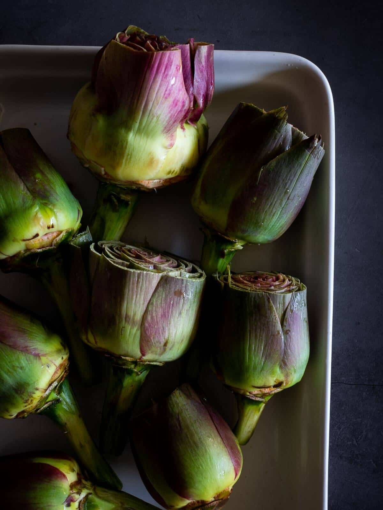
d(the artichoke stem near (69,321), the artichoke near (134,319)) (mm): 65
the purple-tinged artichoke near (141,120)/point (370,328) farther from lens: point (370,328)
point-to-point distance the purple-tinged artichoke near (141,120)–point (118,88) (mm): 21
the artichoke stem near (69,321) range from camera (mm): 432
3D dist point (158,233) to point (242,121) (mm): 93
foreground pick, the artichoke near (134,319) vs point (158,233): artichoke near (134,319)
